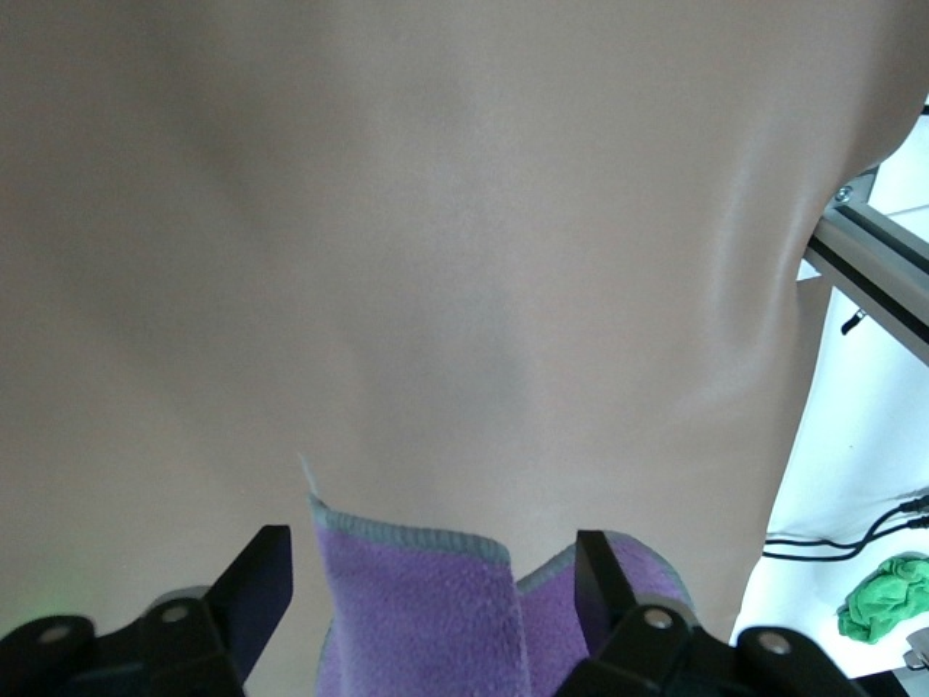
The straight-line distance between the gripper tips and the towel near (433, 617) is 1.5 centimeters.
